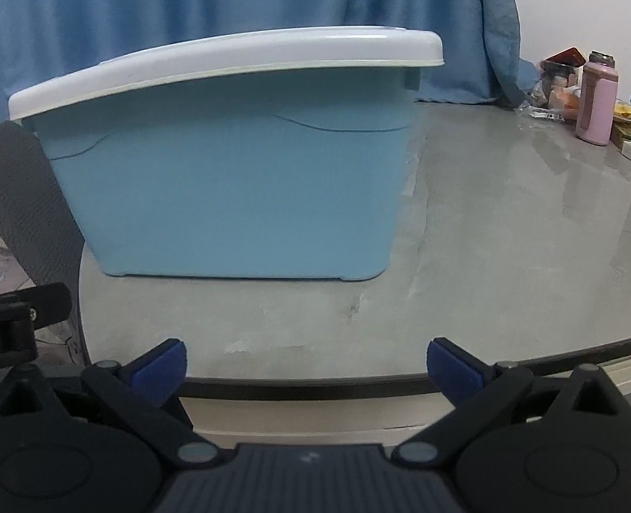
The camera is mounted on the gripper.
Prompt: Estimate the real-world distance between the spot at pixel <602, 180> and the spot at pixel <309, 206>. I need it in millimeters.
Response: 495 millimeters.

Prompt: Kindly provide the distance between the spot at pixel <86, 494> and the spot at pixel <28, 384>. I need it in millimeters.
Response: 42 millimeters.

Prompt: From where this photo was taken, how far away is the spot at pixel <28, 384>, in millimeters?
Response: 66 millimeters.

